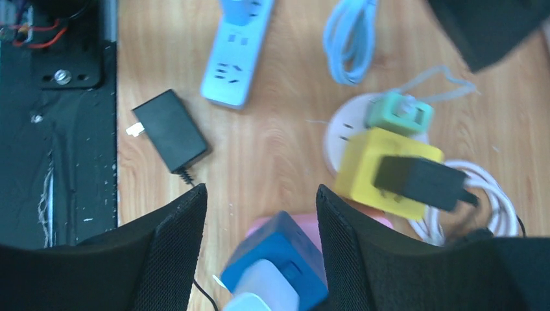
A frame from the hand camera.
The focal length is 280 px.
Q1. Considering the location of the yellow cube at pixel [375, 144], what displacement along the camera's left/right, up/down and forward/back would the black plug at pixel [421, 179] need to reach it? In inches, please.
A1. left 0.3 in, up 0.9 in, forward 2.0 in

Q2. Is a gripper opening of 1.8 in wide enough to fit around the black plug? Return a boolean.
A2. true

